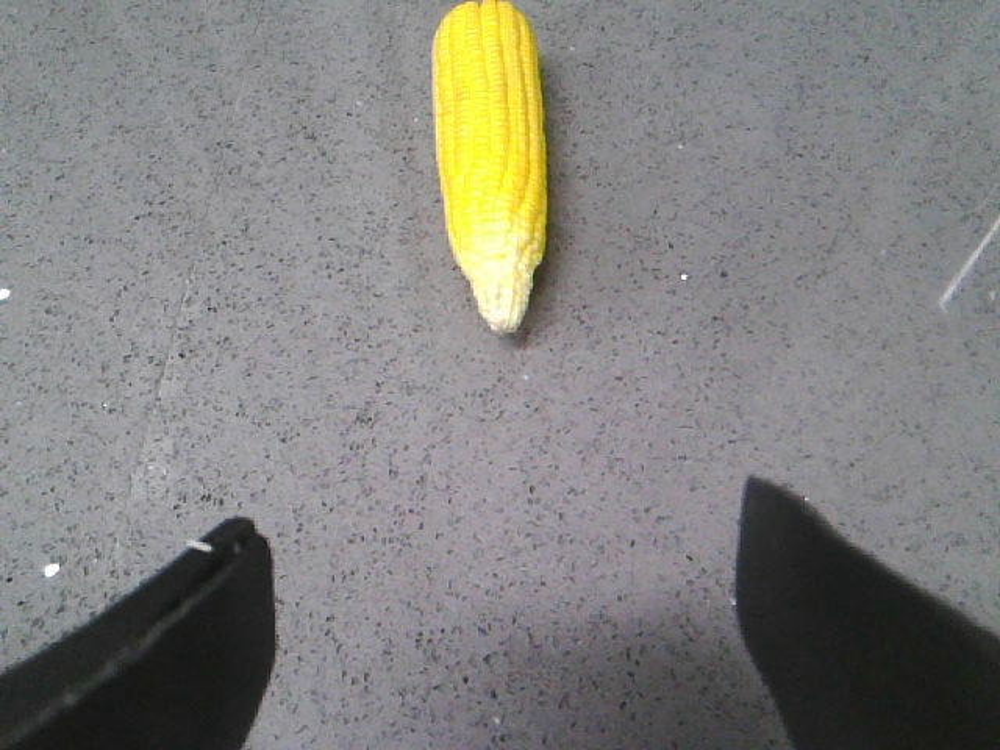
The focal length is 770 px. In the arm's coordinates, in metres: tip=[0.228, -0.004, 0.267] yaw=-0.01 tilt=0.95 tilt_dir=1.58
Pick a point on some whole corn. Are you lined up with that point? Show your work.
Whole corn: at (494, 150)
Spot straight below the gripper: (529, 732)
Error right in the image ~ -0.007 m
Error up in the image ~ 0.211 m
Image right, in the arm's axes = (cos(yaw), sin(yaw)) = (cos(-0.01), sin(-0.01)) = (1.000, -0.010)
Image up, in the arm's axes = (-sin(yaw), cos(yaw)) = (0.010, 1.000)
Move = error right * image right + error up * image up = -0.007 * (1.000, -0.010) + 0.211 * (0.010, 1.000) = (-0.005, 0.211) m
New position = tip + move = (0.228, -0.004) + (-0.005, 0.211) = (0.223, 0.207) m
Length of the move = sqrt((-0.005)**2 + 0.211**2) = 0.211 m
Lined up (within 0.02 m)? 0.211 >= 0.02, so no
